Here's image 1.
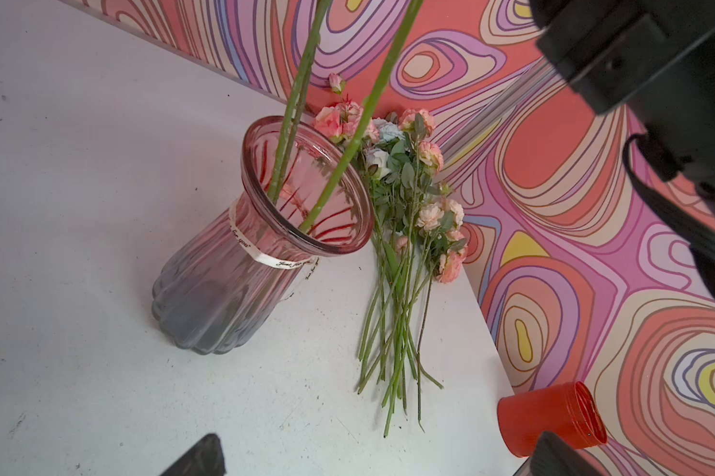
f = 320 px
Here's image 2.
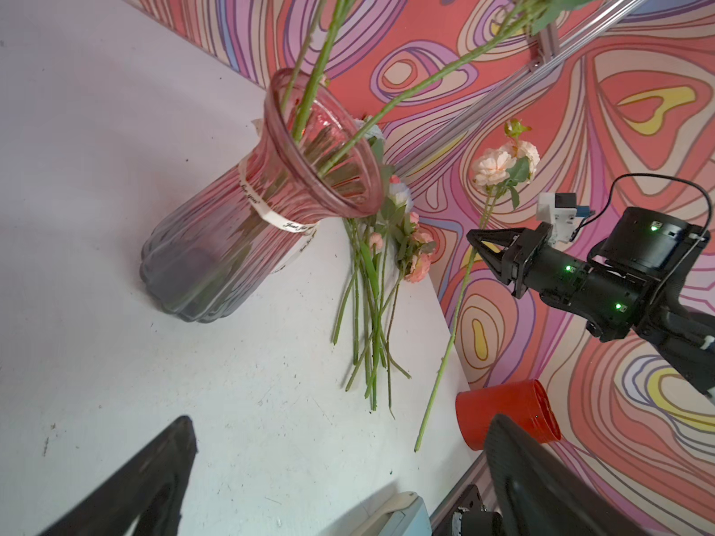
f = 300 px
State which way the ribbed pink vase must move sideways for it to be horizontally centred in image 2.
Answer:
right
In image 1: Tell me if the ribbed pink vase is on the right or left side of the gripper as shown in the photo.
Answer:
left
